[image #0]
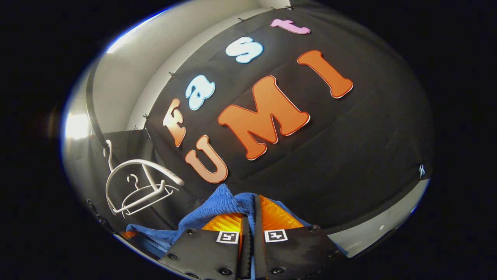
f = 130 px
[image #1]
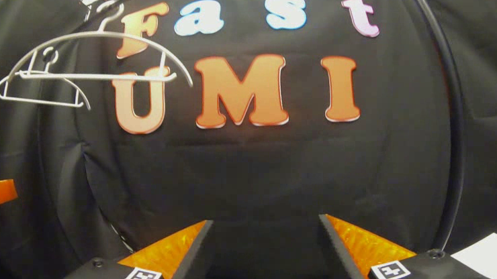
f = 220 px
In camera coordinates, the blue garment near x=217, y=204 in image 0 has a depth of 100 mm.
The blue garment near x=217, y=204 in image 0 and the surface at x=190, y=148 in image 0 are 739 mm apart.
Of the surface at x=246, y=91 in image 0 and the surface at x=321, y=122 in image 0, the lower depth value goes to the surface at x=321, y=122 in image 0.
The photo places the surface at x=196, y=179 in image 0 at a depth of 786 mm.
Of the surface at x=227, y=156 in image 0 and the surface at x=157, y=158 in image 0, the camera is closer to the surface at x=227, y=156 in image 0.
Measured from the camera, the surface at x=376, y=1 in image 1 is 892 mm away.
